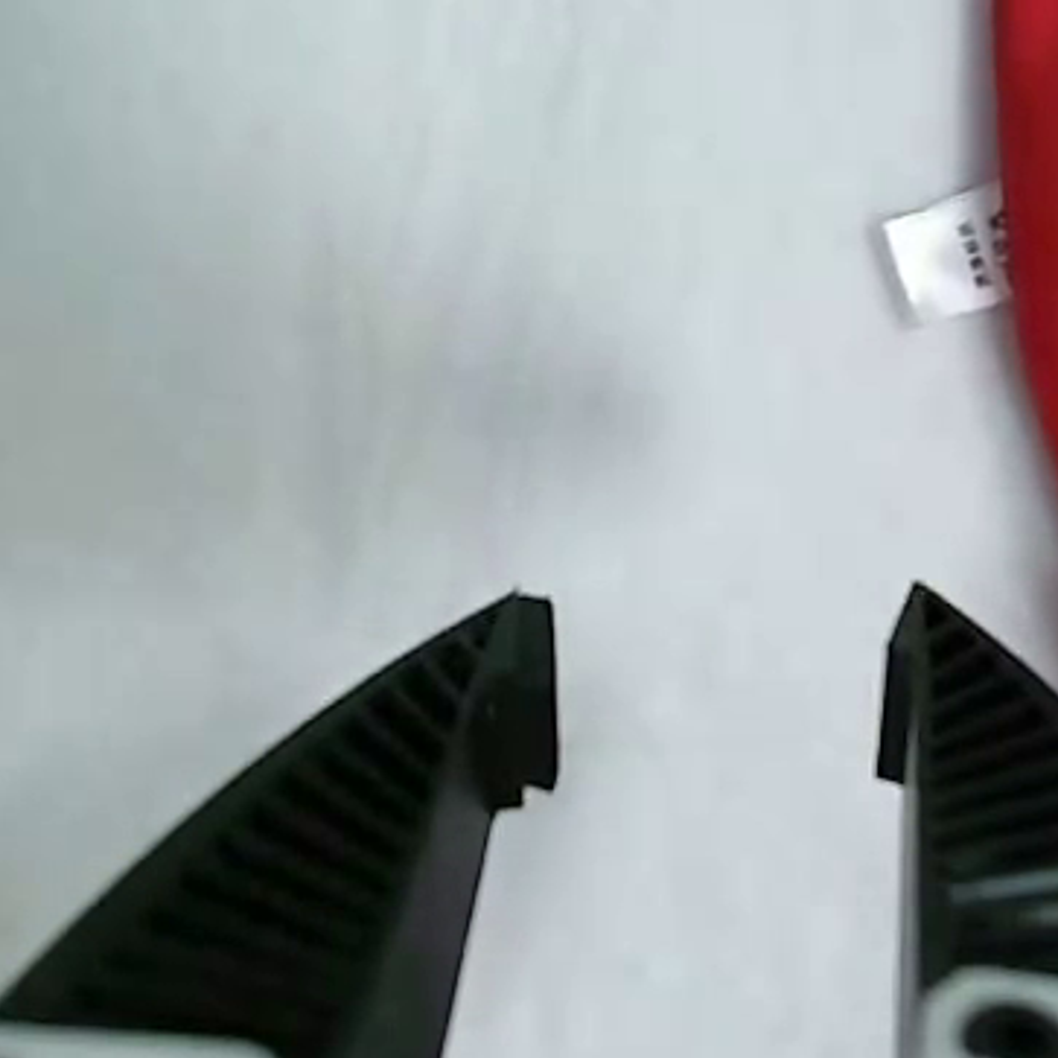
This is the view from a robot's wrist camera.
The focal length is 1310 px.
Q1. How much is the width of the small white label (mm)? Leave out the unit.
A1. 17

